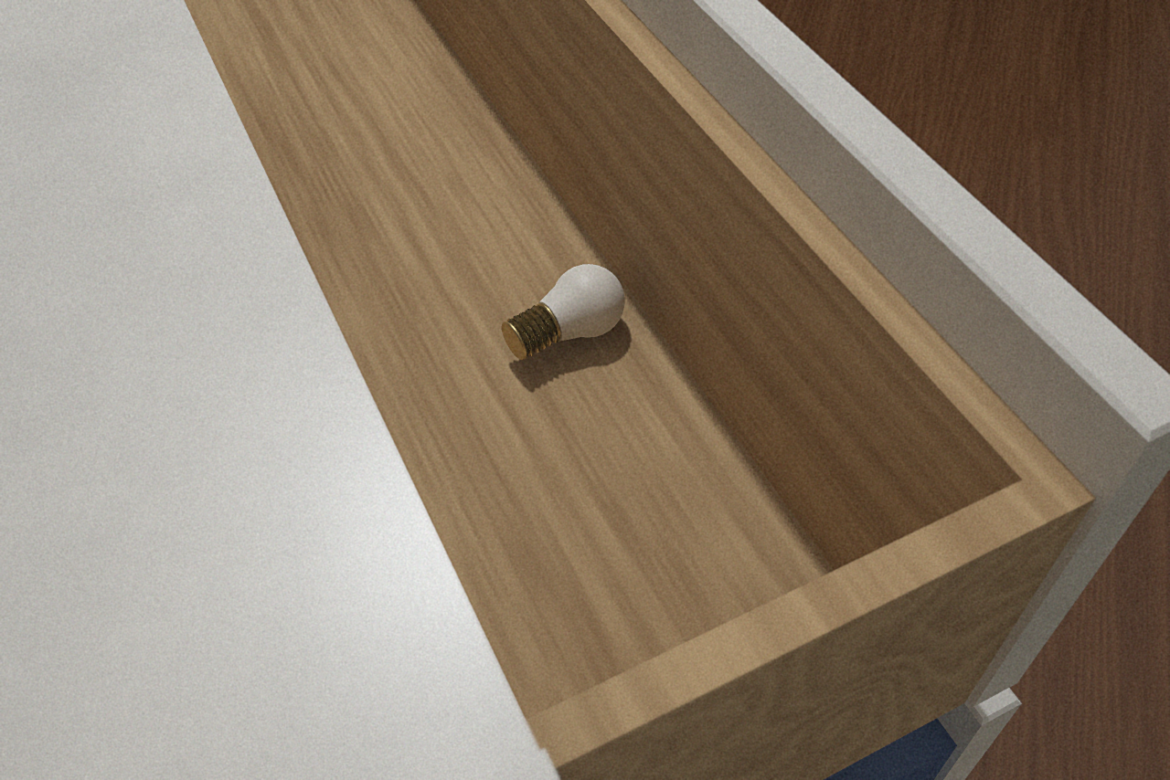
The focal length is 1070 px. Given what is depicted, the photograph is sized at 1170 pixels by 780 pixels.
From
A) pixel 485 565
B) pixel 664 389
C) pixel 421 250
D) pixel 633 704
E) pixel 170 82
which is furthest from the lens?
pixel 421 250

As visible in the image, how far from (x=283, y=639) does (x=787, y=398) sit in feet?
0.49

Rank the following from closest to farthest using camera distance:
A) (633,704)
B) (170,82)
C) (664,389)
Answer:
(633,704) < (170,82) < (664,389)

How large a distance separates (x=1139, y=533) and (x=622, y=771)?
78.8 centimetres

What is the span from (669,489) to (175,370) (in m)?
0.15

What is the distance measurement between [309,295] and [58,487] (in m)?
0.04

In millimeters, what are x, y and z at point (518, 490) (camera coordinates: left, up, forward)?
(17, -25, 268)

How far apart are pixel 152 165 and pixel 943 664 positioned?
16.5 centimetres

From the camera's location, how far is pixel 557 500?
266 millimetres

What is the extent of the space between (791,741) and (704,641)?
0.05 metres

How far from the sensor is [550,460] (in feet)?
0.90

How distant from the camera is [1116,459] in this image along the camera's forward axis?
0.16 m

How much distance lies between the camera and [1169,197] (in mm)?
1060

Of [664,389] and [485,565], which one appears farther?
[664,389]

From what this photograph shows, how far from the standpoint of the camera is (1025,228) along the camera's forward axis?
3.403ft

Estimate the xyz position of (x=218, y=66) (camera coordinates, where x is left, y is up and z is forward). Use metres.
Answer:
(0.132, 0.117, 0.385)

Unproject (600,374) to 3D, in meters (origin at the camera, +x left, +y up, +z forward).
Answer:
(-0.004, 0.004, 0.291)

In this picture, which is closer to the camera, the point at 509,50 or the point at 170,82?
the point at 170,82

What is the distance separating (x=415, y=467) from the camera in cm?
27.3

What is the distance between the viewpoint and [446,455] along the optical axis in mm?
275

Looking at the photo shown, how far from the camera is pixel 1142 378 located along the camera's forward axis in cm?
16.1

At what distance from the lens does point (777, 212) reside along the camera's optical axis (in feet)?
0.70

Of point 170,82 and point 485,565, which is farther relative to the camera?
point 485,565
